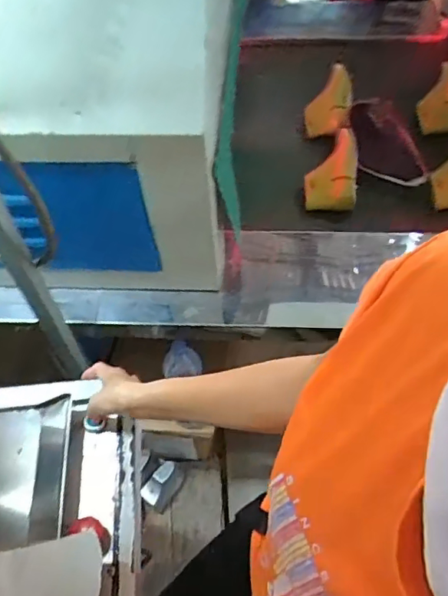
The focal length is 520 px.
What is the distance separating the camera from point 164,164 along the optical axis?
2.448ft

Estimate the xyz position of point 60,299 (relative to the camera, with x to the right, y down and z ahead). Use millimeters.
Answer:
(-307, 4, 972)

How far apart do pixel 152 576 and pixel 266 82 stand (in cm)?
126.3

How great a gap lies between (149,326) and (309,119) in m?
0.731

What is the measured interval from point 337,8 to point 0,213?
124.4 cm

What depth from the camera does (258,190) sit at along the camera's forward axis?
4.124 feet

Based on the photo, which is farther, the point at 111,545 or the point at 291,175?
the point at 291,175

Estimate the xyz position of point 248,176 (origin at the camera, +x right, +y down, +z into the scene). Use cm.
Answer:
(5.8, -28.4, 122.0)

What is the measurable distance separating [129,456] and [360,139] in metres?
0.880

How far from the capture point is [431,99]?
1118 mm

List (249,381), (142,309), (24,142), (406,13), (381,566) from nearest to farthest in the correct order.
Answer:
1. (381,566)
2. (249,381)
3. (24,142)
4. (142,309)
5. (406,13)

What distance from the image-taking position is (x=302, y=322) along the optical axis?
0.934 meters

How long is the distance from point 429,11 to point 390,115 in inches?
14.42

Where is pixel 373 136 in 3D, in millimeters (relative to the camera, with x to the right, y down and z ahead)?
(341, -369, 1192)

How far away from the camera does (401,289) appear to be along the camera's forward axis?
0.307m

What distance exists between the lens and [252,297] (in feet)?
3.142

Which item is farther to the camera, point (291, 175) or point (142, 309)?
point (291, 175)

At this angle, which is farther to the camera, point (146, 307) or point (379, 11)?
point (379, 11)

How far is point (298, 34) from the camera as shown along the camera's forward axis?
138.5 centimetres

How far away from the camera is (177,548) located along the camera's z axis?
4.236 feet

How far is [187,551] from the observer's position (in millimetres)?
1282

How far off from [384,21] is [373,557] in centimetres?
162.4

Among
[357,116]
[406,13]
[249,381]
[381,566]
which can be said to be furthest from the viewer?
[406,13]
